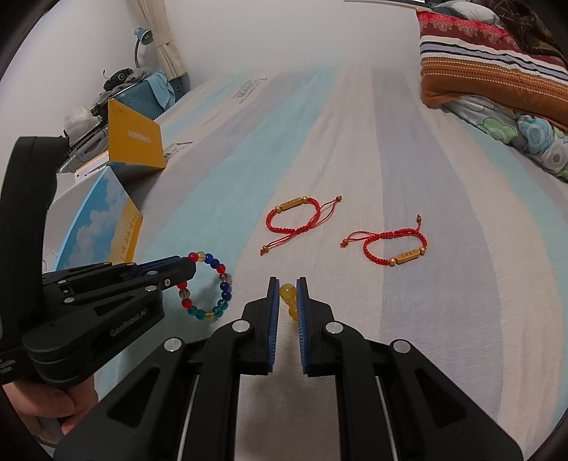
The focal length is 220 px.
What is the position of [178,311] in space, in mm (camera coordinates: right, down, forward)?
(-121, 88, 204)

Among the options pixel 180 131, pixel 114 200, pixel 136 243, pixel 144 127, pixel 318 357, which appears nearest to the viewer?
pixel 318 357

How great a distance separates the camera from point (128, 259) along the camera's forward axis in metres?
0.256

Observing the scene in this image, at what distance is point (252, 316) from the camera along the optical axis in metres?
0.084

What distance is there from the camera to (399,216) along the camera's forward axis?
0.806 feet

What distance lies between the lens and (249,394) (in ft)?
0.476

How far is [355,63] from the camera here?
31.06 inches

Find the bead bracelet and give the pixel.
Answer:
(207, 285)

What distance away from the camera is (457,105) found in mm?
464

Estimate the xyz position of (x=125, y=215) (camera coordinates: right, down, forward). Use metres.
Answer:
(-0.257, -0.025, 0.270)

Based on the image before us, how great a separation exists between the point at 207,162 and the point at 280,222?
261 mm

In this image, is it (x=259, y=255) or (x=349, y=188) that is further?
(x=349, y=188)

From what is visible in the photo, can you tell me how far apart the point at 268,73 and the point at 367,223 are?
1029 mm

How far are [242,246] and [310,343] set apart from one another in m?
0.191

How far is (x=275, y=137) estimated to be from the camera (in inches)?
17.65

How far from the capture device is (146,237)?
0.291 m

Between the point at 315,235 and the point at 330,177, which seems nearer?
the point at 315,235

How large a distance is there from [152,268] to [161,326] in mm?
108
